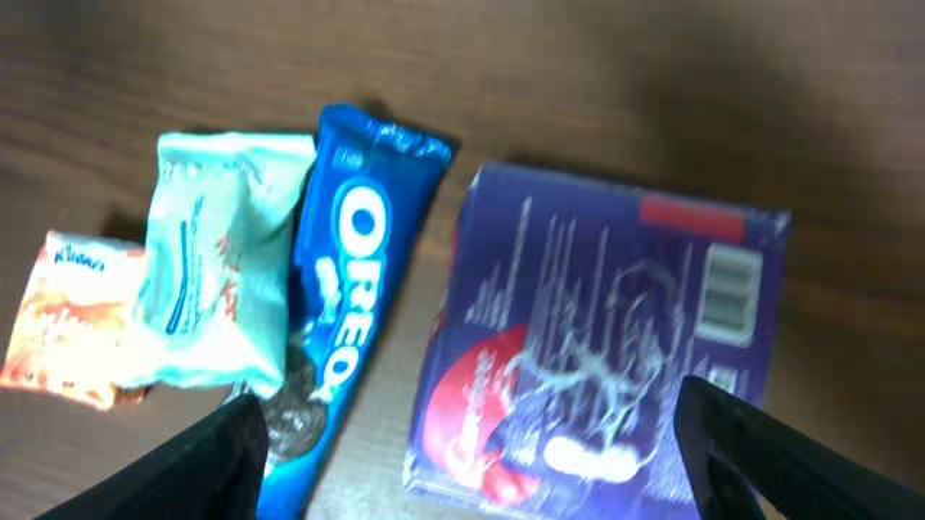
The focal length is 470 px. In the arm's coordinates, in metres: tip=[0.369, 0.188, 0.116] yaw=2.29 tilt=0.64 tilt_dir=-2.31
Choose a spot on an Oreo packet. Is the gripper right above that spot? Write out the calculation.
Oreo packet: pixel (344, 312)
Spot straight below the gripper: (474, 402)
Offset right in the picture ≈ -0.059 m
Offset up in the picture ≈ 0.033 m
Picture right, in the arm's axes = (cos(yaw), sin(yaw)) = (cos(2.29), sin(2.29)) = (-0.659, 0.752)
Picture up, in the arm's axes = (-sin(yaw), cos(yaw)) = (-0.752, -0.659)
Move = offset right × picture right + offset up × picture up = -0.059 × (-0.659, 0.752) + 0.033 × (-0.752, -0.659) = (0.014, -0.066) m
Goal = tip + move = (0.369, 0.188) + (0.014, -0.066) = (0.383, 0.122) m
Length of the move = √(0.014² + (-0.066)²) = 0.067 m
Lined up (within 0.02 m)? 0.067 ≥ 0.02, so no
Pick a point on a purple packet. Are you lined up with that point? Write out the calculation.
Purple packet: pixel (607, 332)
Spot straight below the gripper: (474, 402)
Offset right in the picture ≈ 0.045 m
Offset up in the picture ≈ 0.024 m
Picture right, in the arm's axes = (cos(yaw), sin(yaw)) = (cos(2.29), sin(2.29)) = (-0.659, 0.752)
Picture up, in the arm's axes = (-sin(yaw), cos(yaw)) = (-0.752, -0.659)
Move = offset right × picture right + offset up × picture up = 0.045 × (-0.659, 0.752) + 0.024 × (-0.752, -0.659) = (-0.048, 0.018) m
Goal = tip + move = (0.369, 0.188) + (-0.048, 0.018) = (0.321, 0.206) m
Length of the move = √((-0.048)² + 0.018²) = 0.051 m
Lined up (within 0.02 m)? 0.051 ≥ 0.02, so no
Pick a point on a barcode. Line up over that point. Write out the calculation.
Barcode: pixel (730, 289)
Spot straight below the gripper: (474, 402)
Offset right in the picture ≈ 0.088 m
Offset up in the picture ≈ 0.038 m
Picture right, in the arm's axes = (cos(yaw), sin(yaw)) = (cos(2.29), sin(2.29)) = (-0.659, 0.752)
Picture up, in the arm's axes = (-sin(yaw), cos(yaw)) = (-0.752, -0.659)
Move = offset right × picture right + offset up × picture up = 0.088 × (-0.659, 0.752) + 0.038 × (-0.752, -0.659) = (-0.087, 0.041) m
Goal = tip + move = (0.369, 0.188) + (-0.087, 0.041) = (0.282, 0.229) m
Length of the move = √((-0.087)² + 0.041²) = 0.096 m
Already lined up (within 0.02 m)? 0.096 ≥ 0.02, so no
